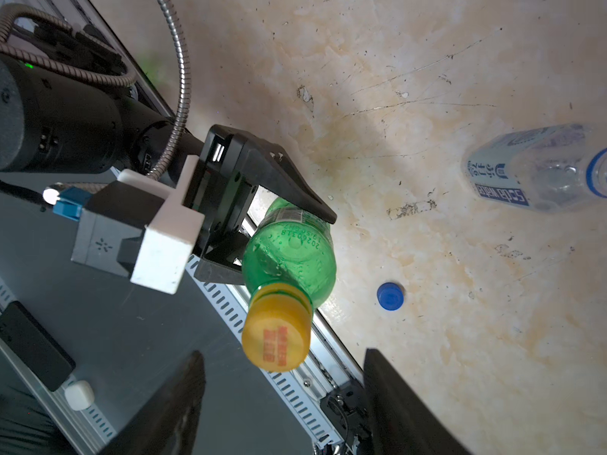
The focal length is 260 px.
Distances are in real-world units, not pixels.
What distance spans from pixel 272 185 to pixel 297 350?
0.336 ft

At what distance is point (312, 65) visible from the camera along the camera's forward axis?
31.8 cm

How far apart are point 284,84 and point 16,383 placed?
2.552 ft

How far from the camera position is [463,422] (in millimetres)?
377

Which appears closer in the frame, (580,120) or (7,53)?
(7,53)

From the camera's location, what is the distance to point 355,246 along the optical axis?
0.352 meters

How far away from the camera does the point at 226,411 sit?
431 millimetres

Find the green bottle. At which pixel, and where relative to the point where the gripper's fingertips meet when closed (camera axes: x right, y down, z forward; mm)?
(289, 253), offset (-2, -35, 54)

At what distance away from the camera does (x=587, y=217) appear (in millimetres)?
313

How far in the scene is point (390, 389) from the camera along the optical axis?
0.077 m

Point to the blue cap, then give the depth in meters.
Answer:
(390, 296), 0.346 meters

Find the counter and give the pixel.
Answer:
(430, 79)

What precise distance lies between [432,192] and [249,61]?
281 millimetres

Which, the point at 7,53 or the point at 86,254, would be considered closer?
the point at 86,254

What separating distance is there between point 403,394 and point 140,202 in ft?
0.406

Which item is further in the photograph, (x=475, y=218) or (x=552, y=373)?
(x=552, y=373)

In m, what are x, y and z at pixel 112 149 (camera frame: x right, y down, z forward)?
(-0.140, -0.053, 0.175)

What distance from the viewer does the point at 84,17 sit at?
33.9 cm

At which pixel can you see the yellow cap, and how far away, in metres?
[276, 334], 0.103 metres

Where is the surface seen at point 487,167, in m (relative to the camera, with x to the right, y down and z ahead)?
(0.173, -0.054, 0.256)

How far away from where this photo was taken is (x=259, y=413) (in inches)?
16.64
